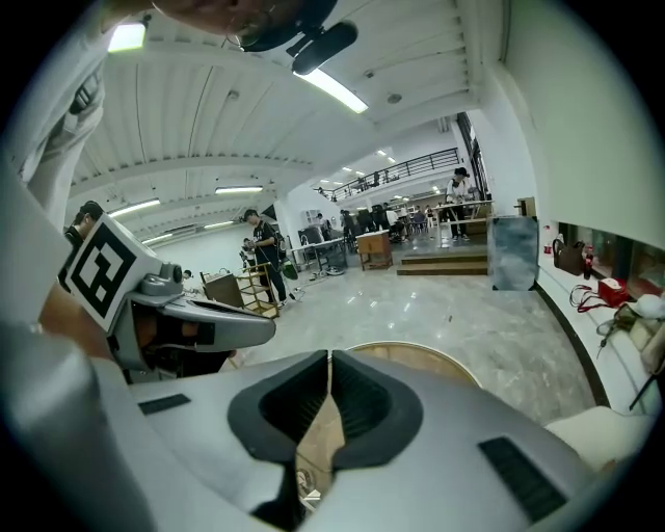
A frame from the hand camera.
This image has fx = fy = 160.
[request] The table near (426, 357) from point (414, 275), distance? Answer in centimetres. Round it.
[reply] Around 211cm, point to point.
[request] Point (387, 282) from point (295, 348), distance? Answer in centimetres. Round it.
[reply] Around 168cm, point to point.
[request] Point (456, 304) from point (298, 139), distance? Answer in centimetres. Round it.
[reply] Around 348cm, point to point.
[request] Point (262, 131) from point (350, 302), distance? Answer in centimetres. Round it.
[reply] Around 292cm, point to point.
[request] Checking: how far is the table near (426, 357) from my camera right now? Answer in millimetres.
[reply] About 467mm.
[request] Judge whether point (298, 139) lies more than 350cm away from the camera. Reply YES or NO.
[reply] NO.
